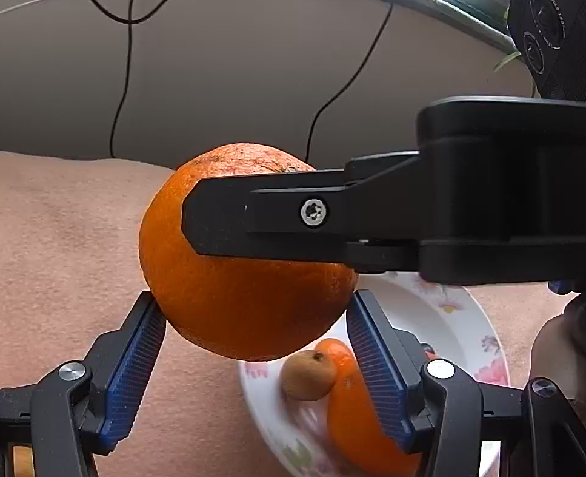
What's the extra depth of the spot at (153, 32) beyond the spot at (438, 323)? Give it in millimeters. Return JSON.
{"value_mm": 65}

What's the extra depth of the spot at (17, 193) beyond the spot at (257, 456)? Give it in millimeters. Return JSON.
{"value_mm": 45}

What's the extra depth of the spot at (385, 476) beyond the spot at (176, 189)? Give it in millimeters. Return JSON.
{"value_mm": 50}

